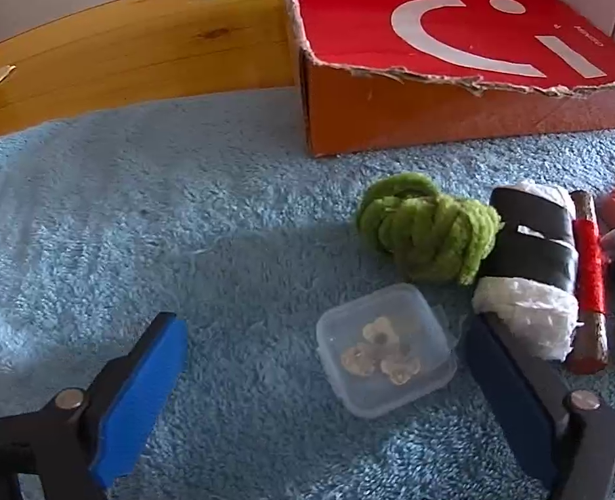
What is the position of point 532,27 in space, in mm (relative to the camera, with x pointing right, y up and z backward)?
(172, 166, -237)

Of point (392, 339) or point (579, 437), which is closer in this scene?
point (579, 437)

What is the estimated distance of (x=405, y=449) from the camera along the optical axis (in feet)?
0.334

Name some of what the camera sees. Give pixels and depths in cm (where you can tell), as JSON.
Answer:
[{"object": "red stick", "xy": [589, 272], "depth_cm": 11.2}, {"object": "blue towel", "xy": [128, 213], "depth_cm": 15.7}, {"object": "small clear lidded box", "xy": [382, 357]}, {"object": "black-and-white roll", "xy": [528, 272], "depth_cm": 10.8}]

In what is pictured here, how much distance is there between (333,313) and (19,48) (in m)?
0.442

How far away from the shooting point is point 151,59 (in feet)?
0.807

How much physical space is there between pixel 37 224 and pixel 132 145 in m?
0.062

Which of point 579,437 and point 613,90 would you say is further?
point 613,90

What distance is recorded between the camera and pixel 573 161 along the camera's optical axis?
0.516 ft

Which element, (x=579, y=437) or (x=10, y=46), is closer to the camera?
(x=579, y=437)

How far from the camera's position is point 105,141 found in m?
0.187

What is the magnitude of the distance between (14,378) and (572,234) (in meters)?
0.204

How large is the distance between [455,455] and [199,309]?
0.303 feet

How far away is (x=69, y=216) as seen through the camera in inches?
6.27

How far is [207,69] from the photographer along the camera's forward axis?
22.7cm

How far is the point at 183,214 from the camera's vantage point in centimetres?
15.5

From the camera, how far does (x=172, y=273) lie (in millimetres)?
140

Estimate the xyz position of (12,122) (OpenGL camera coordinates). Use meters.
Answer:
(-0.216, 0.085, -0.224)
